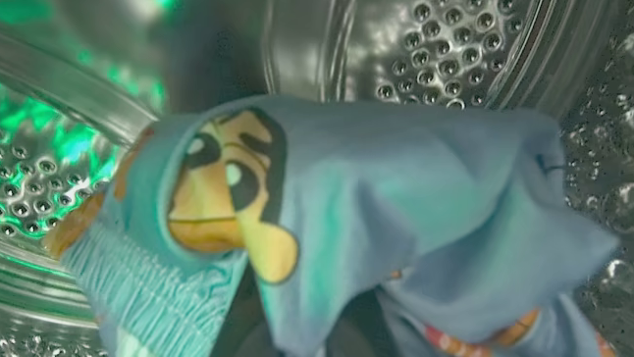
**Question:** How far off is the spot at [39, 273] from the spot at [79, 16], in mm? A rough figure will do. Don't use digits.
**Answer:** One hundred seventy-seven millimetres.

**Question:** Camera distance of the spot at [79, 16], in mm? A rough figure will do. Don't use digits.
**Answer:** Two hundred thirty-two millimetres.

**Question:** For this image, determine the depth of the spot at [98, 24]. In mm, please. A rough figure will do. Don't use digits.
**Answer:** Two hundred thirty-five millimetres.

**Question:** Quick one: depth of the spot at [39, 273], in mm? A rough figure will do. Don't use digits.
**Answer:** Three hundred eleven millimetres.

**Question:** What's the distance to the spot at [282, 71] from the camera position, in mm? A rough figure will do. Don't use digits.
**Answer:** Two hundred sixty-seven millimetres.

